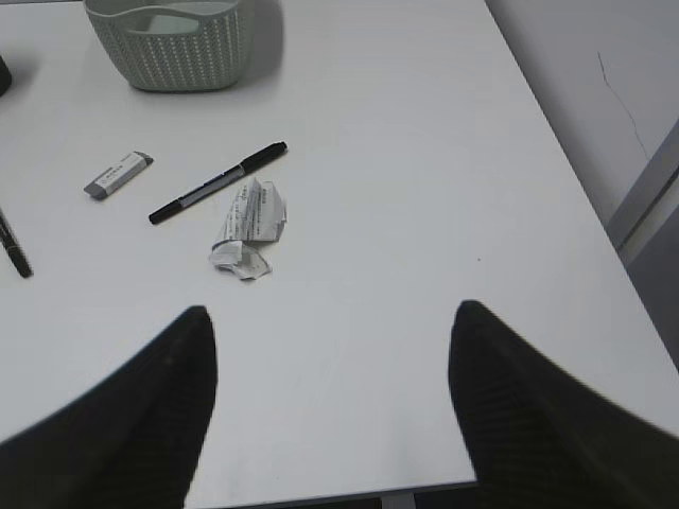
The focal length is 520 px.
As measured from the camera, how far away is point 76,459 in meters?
0.06

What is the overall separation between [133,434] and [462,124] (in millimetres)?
479

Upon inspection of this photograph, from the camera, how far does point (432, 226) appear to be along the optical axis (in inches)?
16.94

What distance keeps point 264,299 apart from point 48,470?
1.066 ft

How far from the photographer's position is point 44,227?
0.43 m

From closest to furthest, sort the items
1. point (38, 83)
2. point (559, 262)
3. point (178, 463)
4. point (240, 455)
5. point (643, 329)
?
point (178, 463)
point (240, 455)
point (643, 329)
point (559, 262)
point (38, 83)

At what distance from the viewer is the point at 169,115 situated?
514 mm

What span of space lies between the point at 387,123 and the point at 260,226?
180 mm

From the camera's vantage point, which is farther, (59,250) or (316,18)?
(316,18)

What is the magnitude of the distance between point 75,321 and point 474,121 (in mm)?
389

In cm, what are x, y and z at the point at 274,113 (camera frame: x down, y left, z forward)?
(-12.0, 6.7, 51.7)

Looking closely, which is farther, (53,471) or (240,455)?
(240,455)

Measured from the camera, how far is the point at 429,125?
508mm

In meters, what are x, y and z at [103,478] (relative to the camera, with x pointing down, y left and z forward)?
(0.030, 0.029, 0.064)

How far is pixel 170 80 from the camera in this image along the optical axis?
0.52 m

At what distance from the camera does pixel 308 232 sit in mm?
424

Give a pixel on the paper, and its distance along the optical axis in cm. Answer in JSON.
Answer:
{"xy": [248, 228], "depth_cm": 39.7}

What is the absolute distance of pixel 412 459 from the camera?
0.32 m
